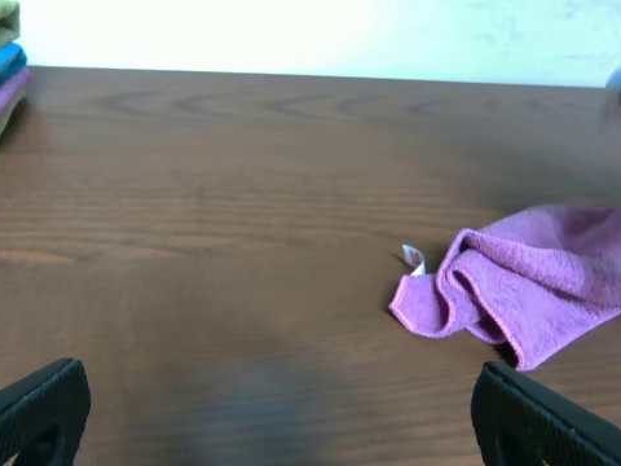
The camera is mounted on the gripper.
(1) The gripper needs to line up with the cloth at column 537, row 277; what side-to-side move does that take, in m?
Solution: Maybe 0.190 metres to the right.
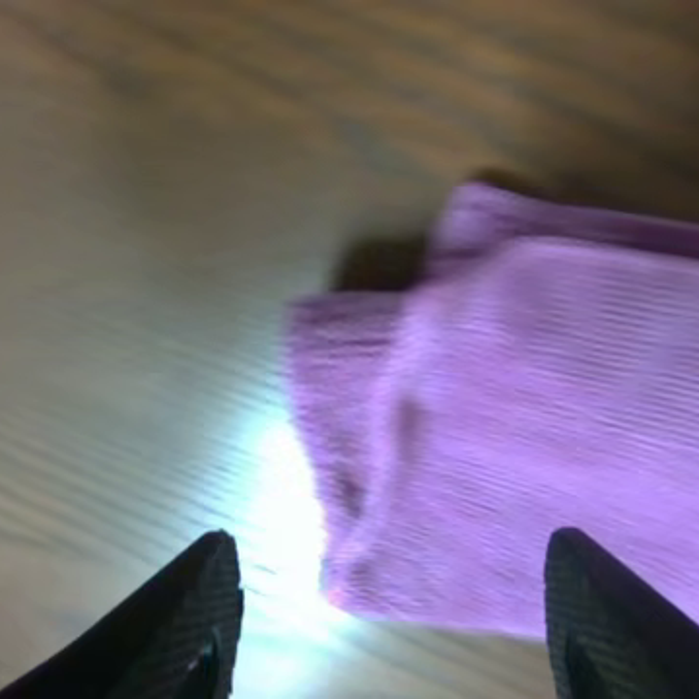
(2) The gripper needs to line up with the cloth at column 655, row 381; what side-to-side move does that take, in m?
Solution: Maybe 0.075 metres to the right.
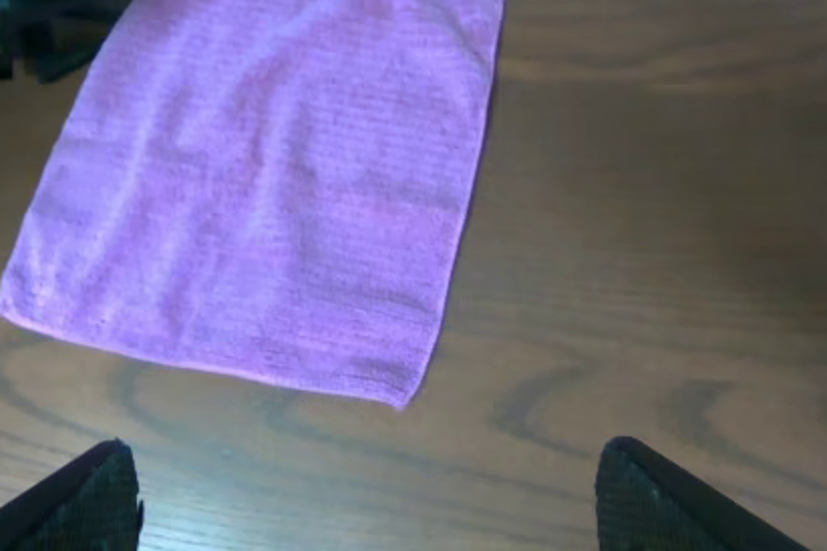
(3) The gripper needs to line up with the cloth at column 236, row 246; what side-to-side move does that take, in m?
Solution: Maybe 0.080 metres to the left.
